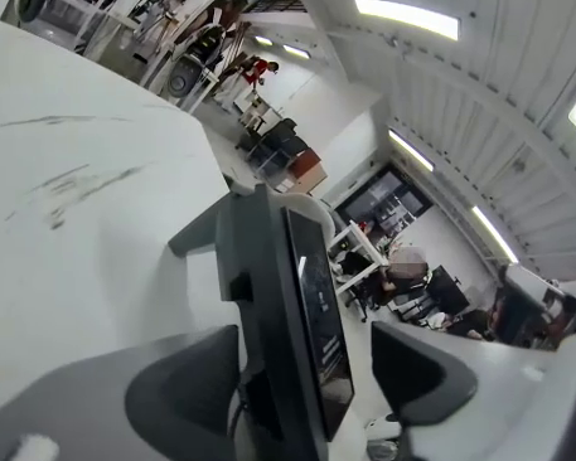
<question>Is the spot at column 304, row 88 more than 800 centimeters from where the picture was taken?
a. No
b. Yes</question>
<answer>a</answer>
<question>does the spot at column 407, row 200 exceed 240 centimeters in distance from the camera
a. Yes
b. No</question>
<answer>a</answer>
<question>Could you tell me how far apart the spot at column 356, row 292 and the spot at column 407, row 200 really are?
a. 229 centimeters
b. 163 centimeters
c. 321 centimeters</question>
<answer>c</answer>
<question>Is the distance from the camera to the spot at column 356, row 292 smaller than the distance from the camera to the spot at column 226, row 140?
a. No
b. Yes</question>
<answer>b</answer>
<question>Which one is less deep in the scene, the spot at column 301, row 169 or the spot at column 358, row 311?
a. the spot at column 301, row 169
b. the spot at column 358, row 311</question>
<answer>b</answer>
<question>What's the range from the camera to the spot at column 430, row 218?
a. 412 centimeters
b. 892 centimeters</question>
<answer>a</answer>
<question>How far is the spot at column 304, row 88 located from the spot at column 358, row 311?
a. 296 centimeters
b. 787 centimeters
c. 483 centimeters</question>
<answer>c</answer>
